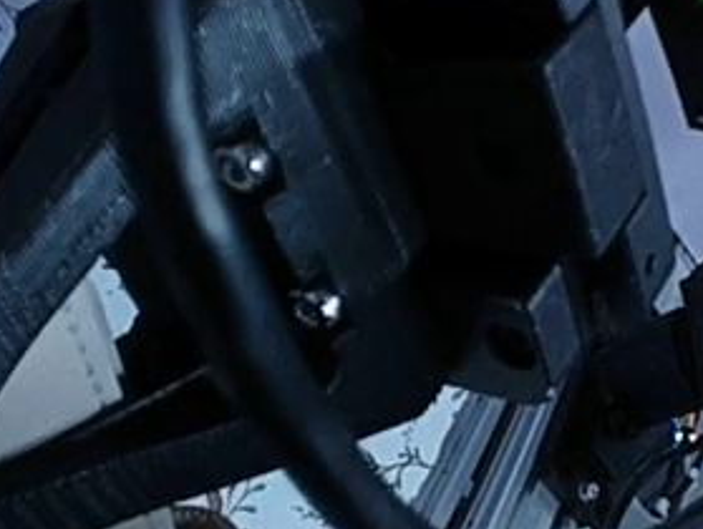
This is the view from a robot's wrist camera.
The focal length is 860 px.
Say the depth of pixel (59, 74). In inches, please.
4.2 inches
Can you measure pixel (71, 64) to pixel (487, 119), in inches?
2.1 inches
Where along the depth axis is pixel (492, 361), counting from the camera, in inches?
4.4 inches
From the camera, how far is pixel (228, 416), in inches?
4.1 inches
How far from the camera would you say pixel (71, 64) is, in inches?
4.2 inches
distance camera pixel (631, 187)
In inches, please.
4.0 inches
